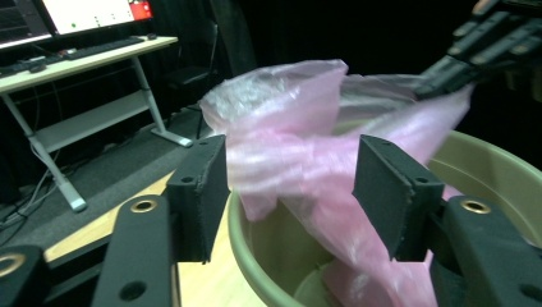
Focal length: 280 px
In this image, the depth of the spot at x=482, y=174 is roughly 23cm.
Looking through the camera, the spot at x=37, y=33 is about 155cm away.
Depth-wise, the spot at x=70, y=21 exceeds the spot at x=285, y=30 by 26cm.
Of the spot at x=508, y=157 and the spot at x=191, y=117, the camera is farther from the spot at x=191, y=117.
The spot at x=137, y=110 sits 202cm from the camera.
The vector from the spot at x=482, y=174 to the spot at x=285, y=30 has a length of 126cm.
